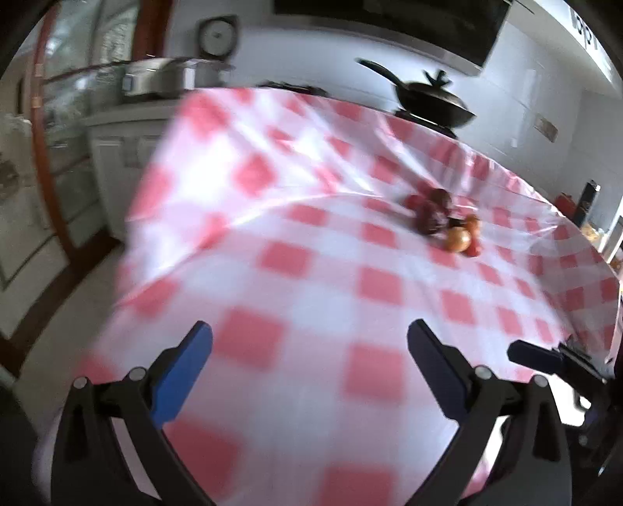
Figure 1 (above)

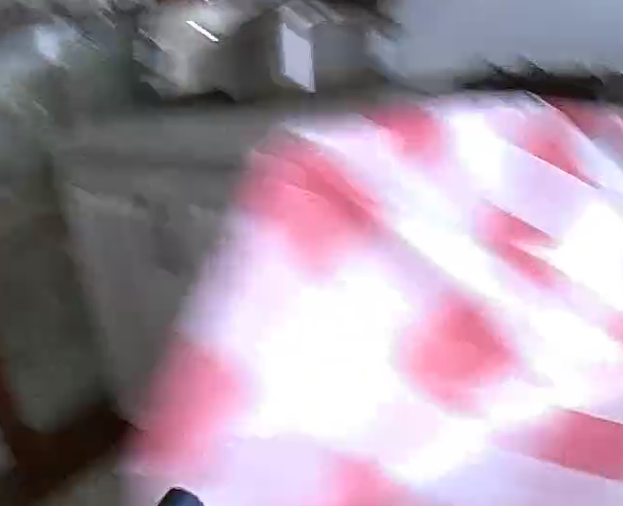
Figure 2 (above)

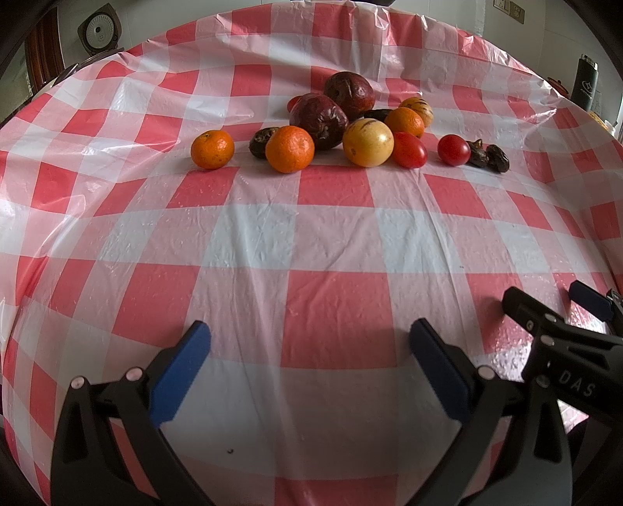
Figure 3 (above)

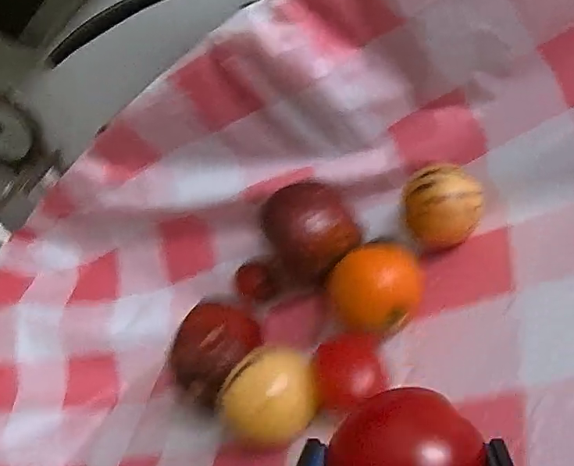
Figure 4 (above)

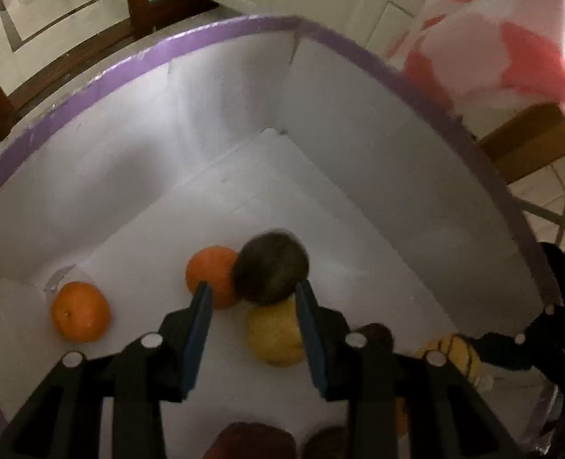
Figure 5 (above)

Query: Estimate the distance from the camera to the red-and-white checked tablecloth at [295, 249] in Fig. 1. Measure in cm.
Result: 29.8 centimeters
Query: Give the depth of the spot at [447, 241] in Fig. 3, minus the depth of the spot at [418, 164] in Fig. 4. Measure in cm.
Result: -15.5 centimeters
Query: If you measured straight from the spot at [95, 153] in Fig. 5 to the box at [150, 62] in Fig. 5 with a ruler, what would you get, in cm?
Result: 5.5 centimeters
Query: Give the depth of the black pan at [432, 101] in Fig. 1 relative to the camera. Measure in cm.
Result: 53.0 centimeters
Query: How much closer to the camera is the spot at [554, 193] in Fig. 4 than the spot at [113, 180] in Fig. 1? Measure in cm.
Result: 55.2 centimeters
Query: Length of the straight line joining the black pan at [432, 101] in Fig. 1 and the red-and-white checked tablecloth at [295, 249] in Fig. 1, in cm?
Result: 63.1 centimeters
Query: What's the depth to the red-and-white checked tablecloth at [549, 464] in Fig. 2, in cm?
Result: 28.7 centimeters
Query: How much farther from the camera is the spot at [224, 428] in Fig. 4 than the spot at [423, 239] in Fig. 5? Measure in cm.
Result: 6.7 centimeters
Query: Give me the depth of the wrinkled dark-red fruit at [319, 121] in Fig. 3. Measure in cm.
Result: 18.5 centimeters
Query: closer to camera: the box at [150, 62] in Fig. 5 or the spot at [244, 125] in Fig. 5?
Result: the box at [150, 62] in Fig. 5
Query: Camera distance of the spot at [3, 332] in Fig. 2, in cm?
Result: 126.8 centimeters
